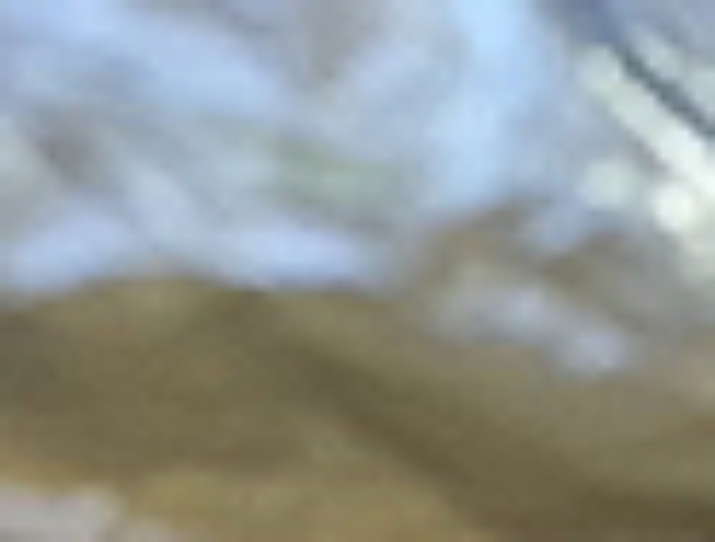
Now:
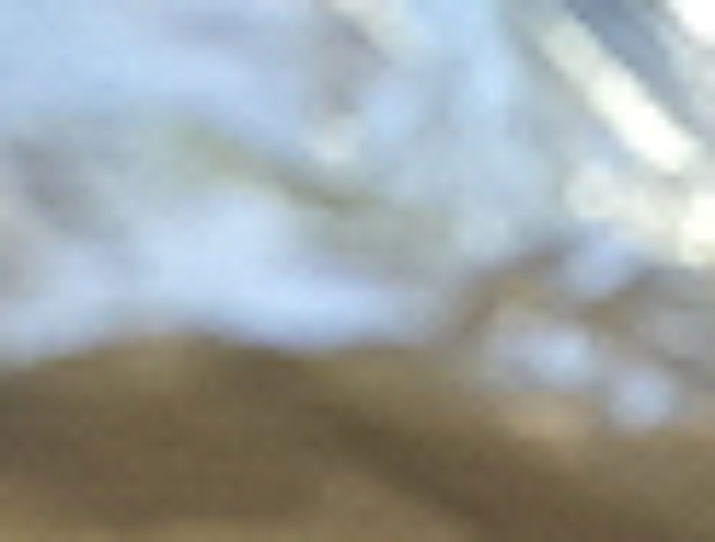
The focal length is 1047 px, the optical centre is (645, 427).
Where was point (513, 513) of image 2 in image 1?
moved
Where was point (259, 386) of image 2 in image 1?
moved
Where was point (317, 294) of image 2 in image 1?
moved
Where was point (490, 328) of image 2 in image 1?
moved
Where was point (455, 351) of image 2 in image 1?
moved
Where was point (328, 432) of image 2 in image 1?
moved
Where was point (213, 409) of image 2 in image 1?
moved
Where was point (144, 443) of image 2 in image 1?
moved
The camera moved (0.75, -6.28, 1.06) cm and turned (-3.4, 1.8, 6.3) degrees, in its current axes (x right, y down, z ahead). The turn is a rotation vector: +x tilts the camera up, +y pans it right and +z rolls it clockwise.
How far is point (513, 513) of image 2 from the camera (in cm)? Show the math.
Match in image 1: it moved, so can't triangulate
Depth ≈ 7.5 cm
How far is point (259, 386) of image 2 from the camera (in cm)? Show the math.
Match in image 1: it moved, so can't triangulate
Depth ≈ 6.9 cm
